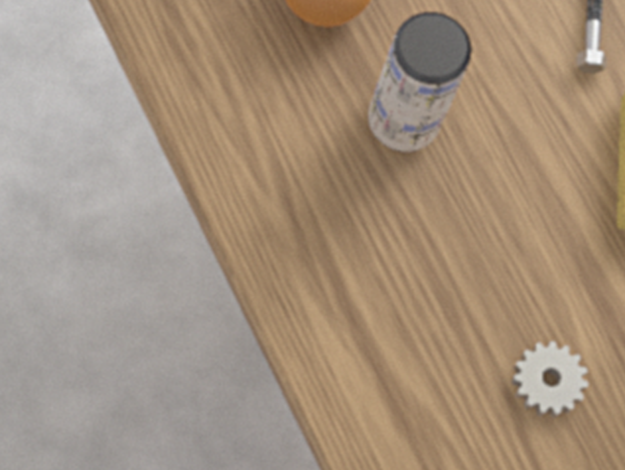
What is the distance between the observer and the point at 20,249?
6.823 feet

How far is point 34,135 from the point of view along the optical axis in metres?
2.12

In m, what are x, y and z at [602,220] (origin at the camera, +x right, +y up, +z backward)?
(0.209, 0.011, -1.489)

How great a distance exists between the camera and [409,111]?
4.644 feet

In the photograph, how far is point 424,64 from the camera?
4.482 ft

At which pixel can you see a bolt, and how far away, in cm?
(592,46), 151.5 cm

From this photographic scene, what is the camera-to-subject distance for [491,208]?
1.48 m

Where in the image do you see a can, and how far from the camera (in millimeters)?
(418, 79), 1366 millimeters

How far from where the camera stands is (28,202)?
2.10m

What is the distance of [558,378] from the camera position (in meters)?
1.44

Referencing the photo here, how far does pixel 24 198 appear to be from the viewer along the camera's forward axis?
2097 millimetres
